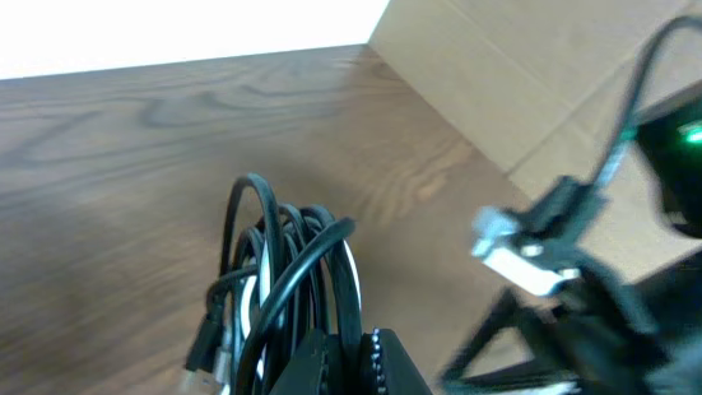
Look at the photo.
<question>Quick one: depth of the cardboard wall near [540, 65]? Give it in millimeters. No need to be exact.</question>
<answer>The cardboard wall near [540, 65] has a depth from the camera of 714 mm.</answer>
<question>Quick one: depth of the point at [529, 133]? Give it in millimeters. No need to be exact.</question>
<answer>The point at [529, 133] has a depth from the camera of 767 mm.</answer>
<question>Quick one: depth of the point at [195, 111]? Give it in millimeters. No need to be exact.</question>
<answer>The point at [195, 111] has a depth from the camera of 512 mm.</answer>
<question>Quick one: depth of the point at [45, 258]? Give it in millimeters. No need to be exact.</question>
<answer>The point at [45, 258] has a depth from the camera of 324 mm.</answer>
<question>Quick one: depth of the point at [483, 122]? Give it in millimeters. No need to be exact.</question>
<answer>The point at [483, 122] has a depth from the camera of 812 mm.</answer>
